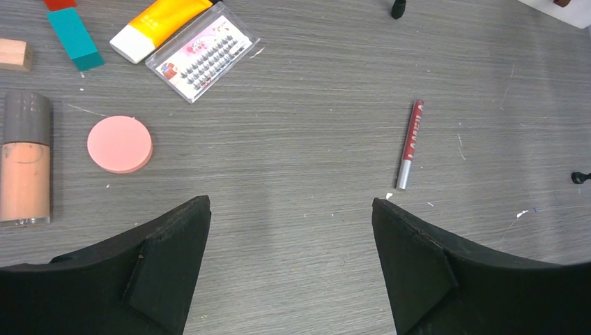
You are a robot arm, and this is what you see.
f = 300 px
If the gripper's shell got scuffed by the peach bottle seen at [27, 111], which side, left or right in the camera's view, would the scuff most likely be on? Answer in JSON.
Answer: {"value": "left"}
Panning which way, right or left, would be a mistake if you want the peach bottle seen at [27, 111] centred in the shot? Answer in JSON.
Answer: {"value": "right"}
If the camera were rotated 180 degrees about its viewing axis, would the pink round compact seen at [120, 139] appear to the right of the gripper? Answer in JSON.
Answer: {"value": "yes"}
